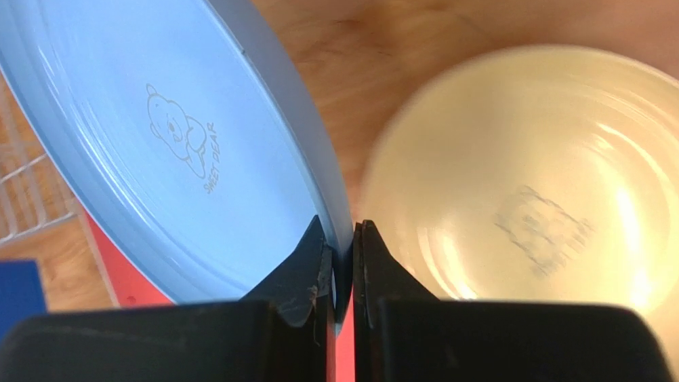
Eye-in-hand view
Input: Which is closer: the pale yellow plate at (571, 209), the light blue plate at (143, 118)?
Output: the light blue plate
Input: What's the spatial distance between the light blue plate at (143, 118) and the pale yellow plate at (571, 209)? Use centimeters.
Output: 21.8 cm
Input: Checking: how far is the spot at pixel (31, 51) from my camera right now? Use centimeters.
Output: 18.5 cm
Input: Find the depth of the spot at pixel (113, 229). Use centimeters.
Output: 21.6 cm
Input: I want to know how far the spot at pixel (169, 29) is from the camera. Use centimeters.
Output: 13.3 cm
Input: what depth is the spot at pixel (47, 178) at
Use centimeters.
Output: 46.9 cm
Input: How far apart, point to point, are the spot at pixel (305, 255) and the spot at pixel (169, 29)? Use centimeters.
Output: 8.2 cm
